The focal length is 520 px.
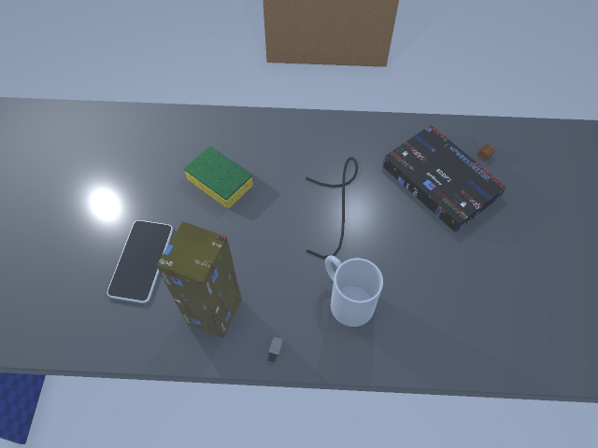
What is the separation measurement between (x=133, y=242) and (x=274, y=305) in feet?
0.921

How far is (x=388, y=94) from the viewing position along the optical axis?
7.618ft

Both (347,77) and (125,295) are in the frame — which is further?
(347,77)

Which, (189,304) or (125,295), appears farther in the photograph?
(125,295)

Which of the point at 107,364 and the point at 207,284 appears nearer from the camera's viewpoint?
the point at 207,284

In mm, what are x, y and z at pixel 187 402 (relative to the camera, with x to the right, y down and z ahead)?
(-351, 562, 1647)

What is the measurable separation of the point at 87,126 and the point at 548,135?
0.950 meters

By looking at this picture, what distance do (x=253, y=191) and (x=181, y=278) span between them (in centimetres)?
35.4

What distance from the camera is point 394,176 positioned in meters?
1.019

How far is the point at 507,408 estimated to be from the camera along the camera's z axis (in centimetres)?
164.1

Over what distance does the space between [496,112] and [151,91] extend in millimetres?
1514

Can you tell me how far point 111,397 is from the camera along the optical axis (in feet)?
5.429

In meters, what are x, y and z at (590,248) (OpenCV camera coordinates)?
(0.524, 0.045, 0.942)

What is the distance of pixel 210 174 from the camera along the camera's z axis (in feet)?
3.217

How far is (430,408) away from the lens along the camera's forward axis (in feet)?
5.381

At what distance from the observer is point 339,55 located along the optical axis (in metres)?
2.362

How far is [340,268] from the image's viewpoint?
0.811 meters

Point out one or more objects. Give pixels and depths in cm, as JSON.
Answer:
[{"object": "phone", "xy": [139, 261], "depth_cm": 91.7}, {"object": "box", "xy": [202, 278], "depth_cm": 66.8}, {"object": "sponge", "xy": [219, 176], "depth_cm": 97.7}]
